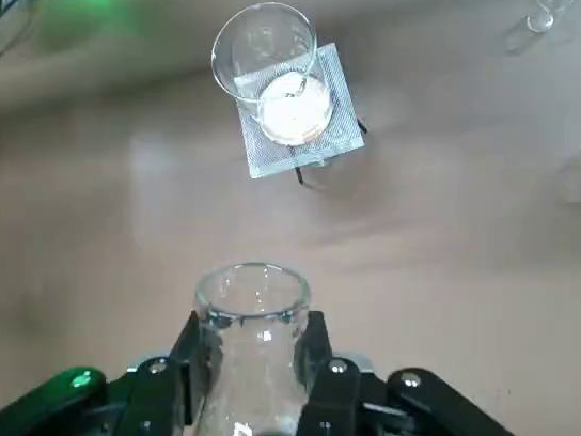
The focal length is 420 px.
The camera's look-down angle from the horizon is 74 deg.
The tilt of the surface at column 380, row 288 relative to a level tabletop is 0 deg.
